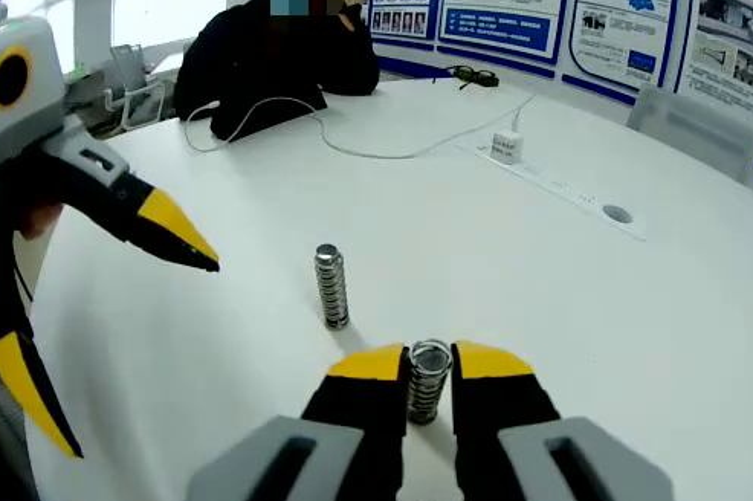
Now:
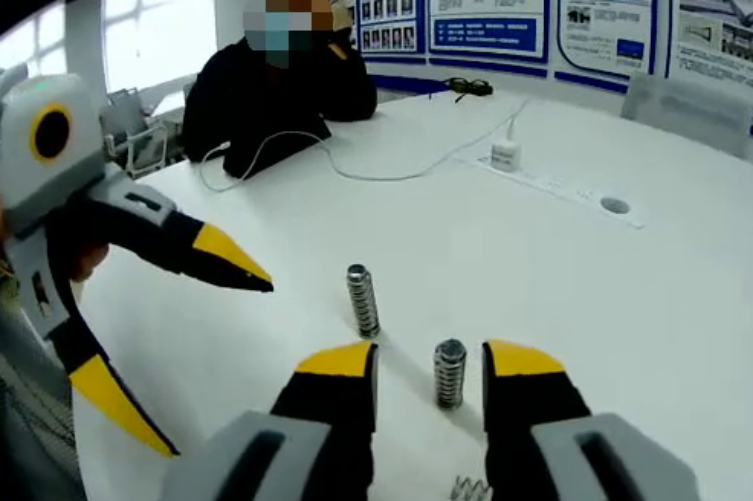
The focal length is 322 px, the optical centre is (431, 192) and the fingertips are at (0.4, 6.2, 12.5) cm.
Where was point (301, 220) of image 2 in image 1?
[280, 190]
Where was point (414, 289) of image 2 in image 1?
[392, 279]
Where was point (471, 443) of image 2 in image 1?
[438, 465]
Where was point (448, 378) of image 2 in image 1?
[425, 391]
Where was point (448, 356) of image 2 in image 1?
[428, 370]
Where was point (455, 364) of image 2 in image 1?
[436, 378]
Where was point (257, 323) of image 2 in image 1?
[212, 304]
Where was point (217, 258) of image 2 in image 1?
[162, 229]
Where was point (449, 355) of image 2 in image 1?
[430, 368]
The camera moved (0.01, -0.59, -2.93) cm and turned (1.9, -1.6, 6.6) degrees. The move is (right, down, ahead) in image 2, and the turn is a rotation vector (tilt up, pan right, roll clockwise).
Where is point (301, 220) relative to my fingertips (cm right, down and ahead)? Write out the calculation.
Same point in image 1: (280, 190)
Lens distortion: small
Corrected for the turn = (280, 190) rotated by (-1.9, 1.6, -6.6) degrees = (292, 217)
Parallax in x = 292 - 301 = -9 px, too small to triangulate
Estimated depth: about 34.4 cm
Right of the camera: about -14.8 cm
Down from the camera: about 3.2 cm
Offset = (right, down, depth) - fingertips = (-14.8, 3.2, 34.4) - (0.4, 6.2, 12.5) = (-15.2, -3.0, 21.9) cm
Is that point where the fingertips would close? no
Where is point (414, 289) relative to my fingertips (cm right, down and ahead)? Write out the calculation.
Same point in image 1: (392, 279)
Lens distortion: small
Corrected for the turn = (392, 279) rotated by (-1.9, 1.6, -6.6) degrees = (412, 294)
Parallax in y = 294 - 289 = 5 px, too small to triangulate
Estimated depth: about 25.1 cm
Right of the camera: about -1.4 cm
Down from the camera: about 7.8 cm
Offset = (right, down, depth) - fingertips = (-1.4, 7.8, 25.1) - (0.4, 6.2, 12.5) = (-1.8, 1.6, 12.6) cm
Is that point where the fingertips would close? no
